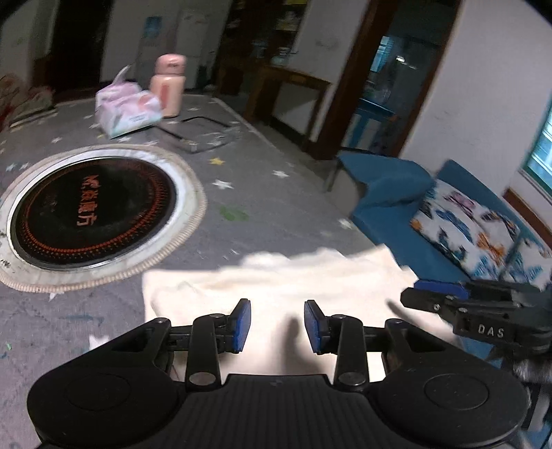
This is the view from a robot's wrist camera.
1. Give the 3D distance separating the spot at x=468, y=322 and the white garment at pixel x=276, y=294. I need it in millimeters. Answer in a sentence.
The spot at x=468, y=322 and the white garment at pixel x=276, y=294 sit about 149 mm from each other.
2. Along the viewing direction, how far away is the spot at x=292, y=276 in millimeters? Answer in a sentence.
Seen from the camera, the spot at x=292, y=276 lies at a depth of 222 mm.
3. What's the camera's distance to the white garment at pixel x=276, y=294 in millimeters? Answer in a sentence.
The white garment at pixel x=276, y=294 appears at a camera distance of 202 mm.
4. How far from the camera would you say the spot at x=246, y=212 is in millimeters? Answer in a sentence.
The spot at x=246, y=212 lies at roughly 312 mm from the camera.
